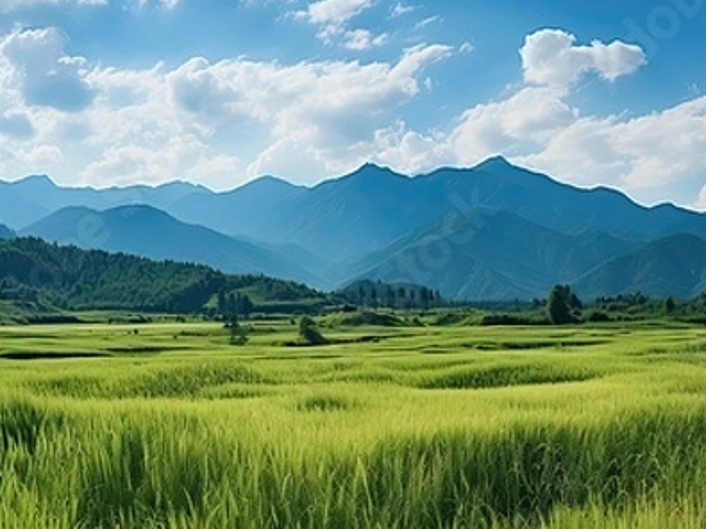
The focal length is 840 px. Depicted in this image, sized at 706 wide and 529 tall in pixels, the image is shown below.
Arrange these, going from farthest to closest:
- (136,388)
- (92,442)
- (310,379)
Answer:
1. (310,379)
2. (136,388)
3. (92,442)

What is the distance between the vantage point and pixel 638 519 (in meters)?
3.82

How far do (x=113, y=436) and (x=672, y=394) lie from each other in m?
7.75

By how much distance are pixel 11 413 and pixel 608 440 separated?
5282mm

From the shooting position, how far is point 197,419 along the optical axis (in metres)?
7.42

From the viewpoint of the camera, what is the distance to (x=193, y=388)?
54.3 ft

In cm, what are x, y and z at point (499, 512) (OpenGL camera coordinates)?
(91, -154, -520)

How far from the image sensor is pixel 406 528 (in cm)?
440

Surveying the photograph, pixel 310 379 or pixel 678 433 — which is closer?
pixel 678 433

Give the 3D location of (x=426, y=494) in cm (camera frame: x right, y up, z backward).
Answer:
(42, -133, -486)

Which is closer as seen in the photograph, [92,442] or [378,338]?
[92,442]

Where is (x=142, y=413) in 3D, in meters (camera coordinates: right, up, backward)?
(-1.95, -1.38, -7.95)

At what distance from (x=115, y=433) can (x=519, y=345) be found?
52706 mm

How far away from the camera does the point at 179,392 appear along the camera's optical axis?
16070 millimetres

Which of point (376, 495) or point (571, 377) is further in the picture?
point (571, 377)

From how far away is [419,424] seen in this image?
21.5ft

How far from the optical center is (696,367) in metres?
21.7

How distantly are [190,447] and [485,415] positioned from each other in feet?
9.59

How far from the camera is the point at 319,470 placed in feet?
16.0

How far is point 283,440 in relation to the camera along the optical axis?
226 inches

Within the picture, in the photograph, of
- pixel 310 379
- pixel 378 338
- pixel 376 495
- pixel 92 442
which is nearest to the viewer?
pixel 376 495

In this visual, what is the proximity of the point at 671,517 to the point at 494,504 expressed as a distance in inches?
63.6

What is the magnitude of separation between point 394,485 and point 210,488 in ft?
3.50
